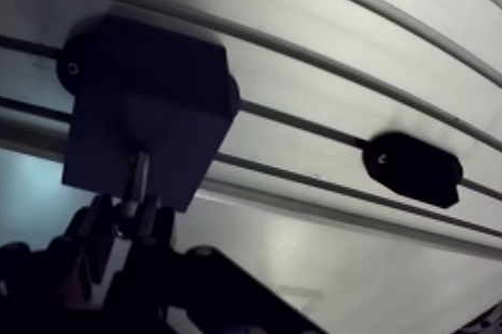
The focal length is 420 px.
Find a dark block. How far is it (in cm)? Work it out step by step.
Location: (151, 85)
Endpoints: (76, 97), (226, 132)
Apparent span = sqrt((226 - 76)^2 + (132 - 97)^2) = 154 px
Physical span: about 7.3 cm
Depth = focal length * physical span / apparent span = 420 * 7.3 / 154 = 19.9 cm
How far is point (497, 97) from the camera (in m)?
0.26
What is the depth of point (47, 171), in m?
0.30
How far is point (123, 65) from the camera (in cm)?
19.6
